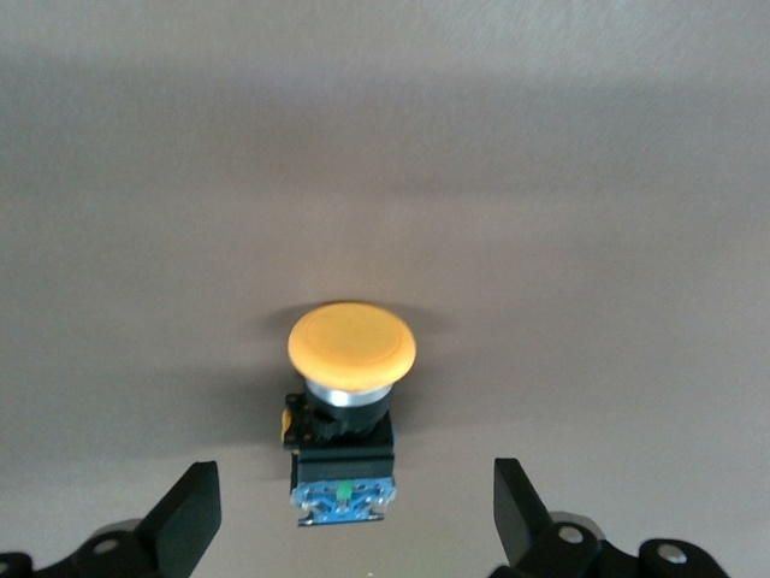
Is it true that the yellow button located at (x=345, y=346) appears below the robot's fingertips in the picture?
no

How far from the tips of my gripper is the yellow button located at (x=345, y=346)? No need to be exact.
approx. 5 cm

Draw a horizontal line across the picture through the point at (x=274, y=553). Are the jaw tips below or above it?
above

